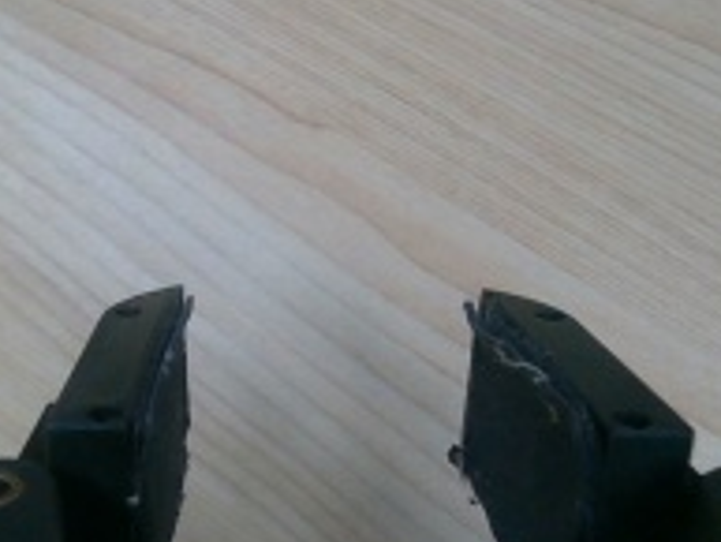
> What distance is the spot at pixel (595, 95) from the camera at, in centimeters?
about 22.4 centimeters
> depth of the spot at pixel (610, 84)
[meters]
about 0.226 meters
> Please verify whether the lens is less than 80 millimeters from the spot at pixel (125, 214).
no
